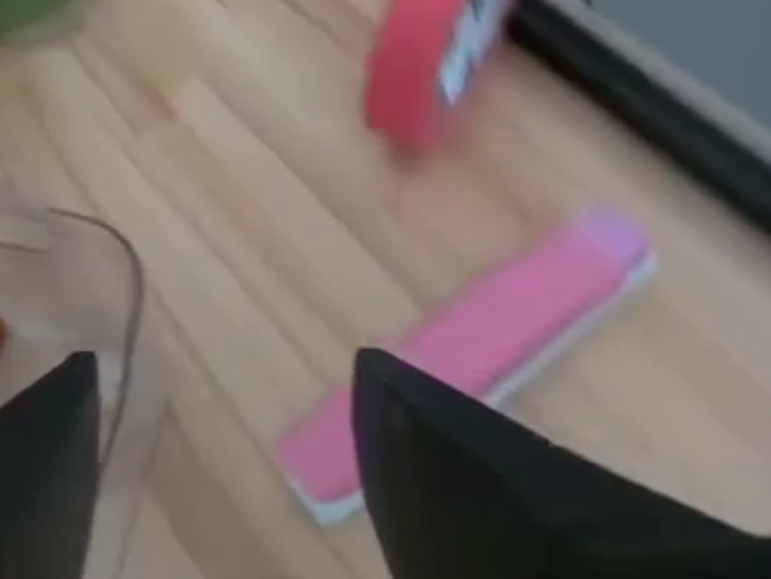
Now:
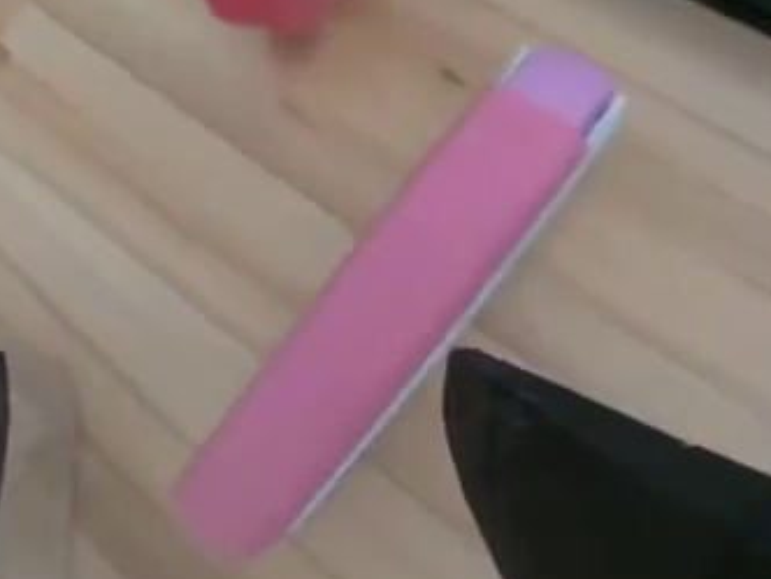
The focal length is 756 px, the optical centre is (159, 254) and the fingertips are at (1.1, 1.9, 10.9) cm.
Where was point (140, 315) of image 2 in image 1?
[235, 331]
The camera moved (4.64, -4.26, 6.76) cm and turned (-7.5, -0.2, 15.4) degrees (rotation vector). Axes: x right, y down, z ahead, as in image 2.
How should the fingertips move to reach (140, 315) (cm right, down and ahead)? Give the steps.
Same point in image 1: (235, 331)
Lens distortion: small
Corrected for the turn = (235, 331) rotated by (7.5, 0.2, -15.4) degrees = (242, 210)
Shift in y = 210 - 315 = -105 px
Pixels from centre = 210 - 254 = -44 px
Depth = (focal length * move down - pixels from centre * move ahead) / shift = (756 * (-4.26) - (-44) * 6.76) / (-105) = (-3220.56 - (-297.44)) / (-105) = -2923.12 / (-105) = 27.8 cm
Right of the camera = (x - centre x) * depth / focal length = (140 - 159) * 27.8 / 756 = -0.7 cm
Down from the camera = (y - centre y) * depth / focal length = (315 - 254) * 27.8 / 756 = 2.2 cm
From the fingertips = (right, down, depth) - fingertips = (-0.7, 2.2, 27.8) - (1.1, 1.9, 10.9) = (-1.8, 0.3, 16.9) cm
Between the fingers? no
